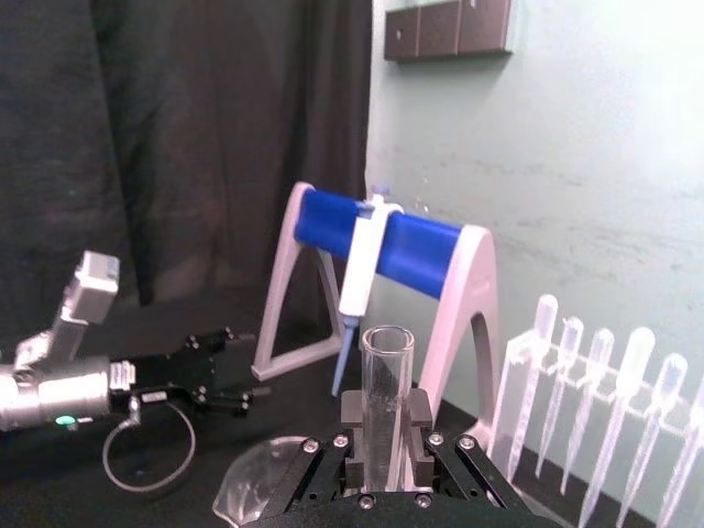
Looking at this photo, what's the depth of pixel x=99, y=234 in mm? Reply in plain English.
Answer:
Relative to the camera, pixel x=99, y=234 sits at a depth of 738 mm.
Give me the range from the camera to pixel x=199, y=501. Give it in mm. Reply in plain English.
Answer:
Pixel x=199, y=501 appears at a camera distance of 428 mm.
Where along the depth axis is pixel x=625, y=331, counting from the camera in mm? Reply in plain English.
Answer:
Pixel x=625, y=331 sits 674 mm from the camera.
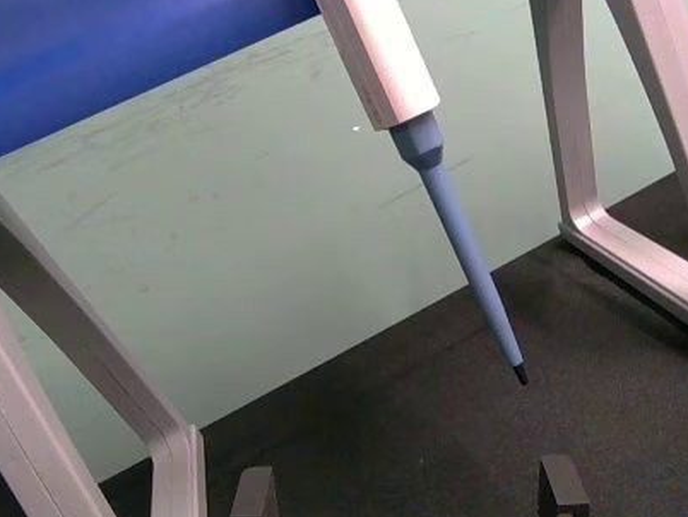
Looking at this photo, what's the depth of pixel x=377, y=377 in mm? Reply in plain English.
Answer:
Relative to the camera, pixel x=377, y=377 sits at a depth of 393 mm.
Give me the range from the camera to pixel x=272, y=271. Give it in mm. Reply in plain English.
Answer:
Pixel x=272, y=271 appears at a camera distance of 725 mm.
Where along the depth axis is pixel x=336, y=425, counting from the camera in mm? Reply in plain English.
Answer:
Pixel x=336, y=425 sits 374 mm from the camera.
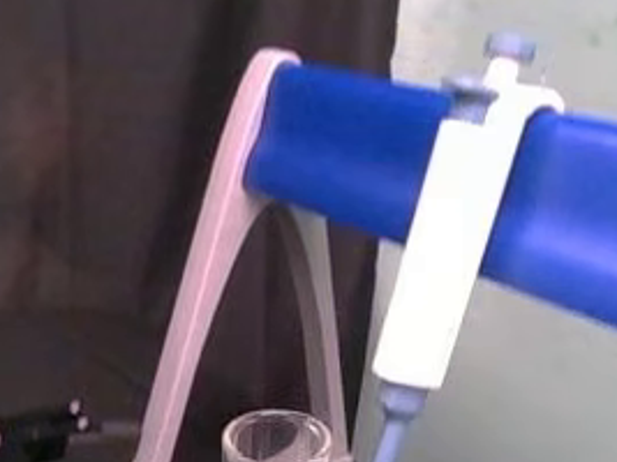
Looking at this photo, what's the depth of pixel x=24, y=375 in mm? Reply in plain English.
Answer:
Relative to the camera, pixel x=24, y=375 sits at a depth of 693 mm.
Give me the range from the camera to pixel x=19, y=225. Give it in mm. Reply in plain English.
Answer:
Pixel x=19, y=225 appears at a camera distance of 799 mm.
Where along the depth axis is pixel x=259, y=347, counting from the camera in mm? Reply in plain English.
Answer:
Pixel x=259, y=347 sits 955 mm from the camera.
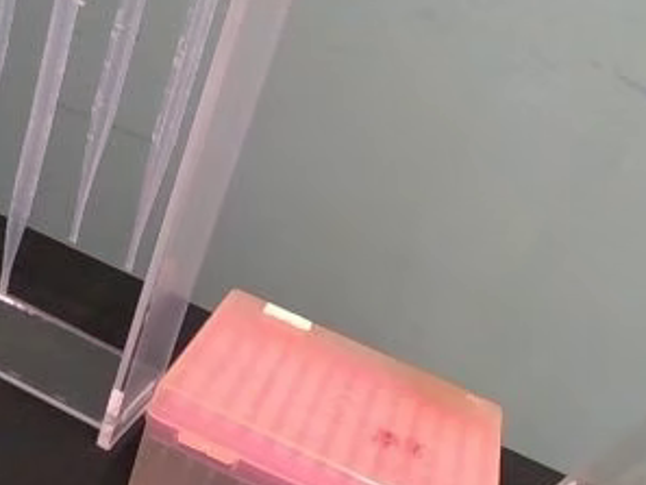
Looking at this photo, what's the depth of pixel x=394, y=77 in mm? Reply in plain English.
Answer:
Relative to the camera, pixel x=394, y=77 sits at a depth of 662 mm.
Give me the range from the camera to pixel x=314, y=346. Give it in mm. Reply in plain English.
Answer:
Pixel x=314, y=346 appears at a camera distance of 321 mm.
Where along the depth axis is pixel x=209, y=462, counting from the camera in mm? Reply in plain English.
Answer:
Pixel x=209, y=462 sits 267 mm from the camera.
